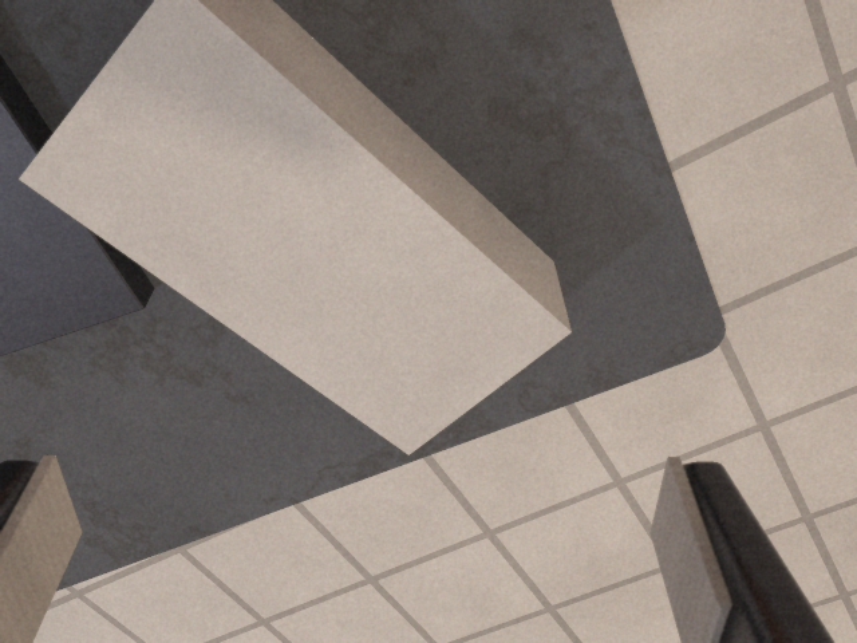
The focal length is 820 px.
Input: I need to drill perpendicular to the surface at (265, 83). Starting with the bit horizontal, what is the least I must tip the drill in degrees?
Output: 90
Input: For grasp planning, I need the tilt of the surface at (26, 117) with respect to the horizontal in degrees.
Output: 90
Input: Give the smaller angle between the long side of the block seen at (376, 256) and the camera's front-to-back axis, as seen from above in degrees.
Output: 45
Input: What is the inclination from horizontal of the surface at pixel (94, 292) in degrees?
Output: 0
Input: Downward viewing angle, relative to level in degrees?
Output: 55
